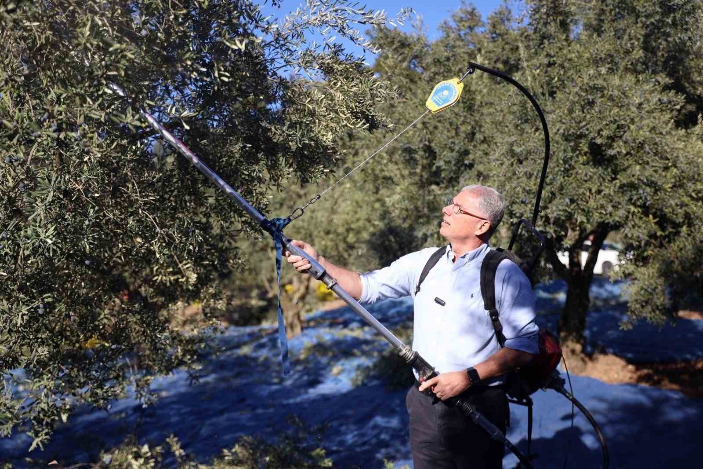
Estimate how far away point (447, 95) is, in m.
4.535
